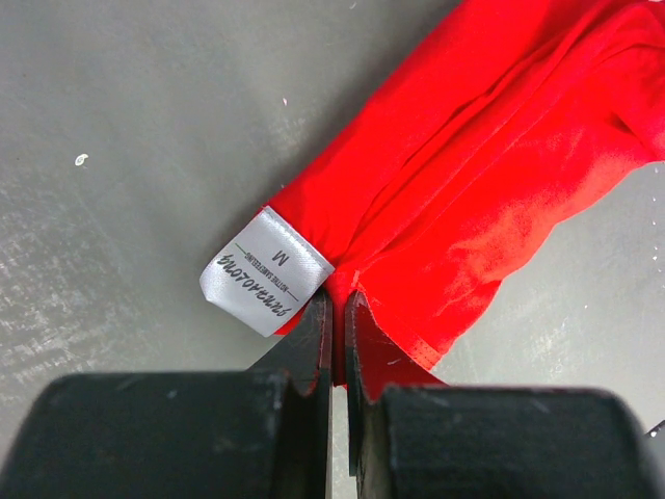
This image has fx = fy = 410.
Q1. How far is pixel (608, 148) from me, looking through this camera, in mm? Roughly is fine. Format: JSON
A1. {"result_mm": 153}

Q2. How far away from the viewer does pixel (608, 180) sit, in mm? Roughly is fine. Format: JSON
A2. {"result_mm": 158}

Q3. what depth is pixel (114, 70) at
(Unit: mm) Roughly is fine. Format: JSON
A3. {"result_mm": 114}

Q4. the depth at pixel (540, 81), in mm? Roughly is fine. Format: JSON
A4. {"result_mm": 136}

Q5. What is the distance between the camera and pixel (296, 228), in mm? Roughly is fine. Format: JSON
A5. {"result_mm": 131}

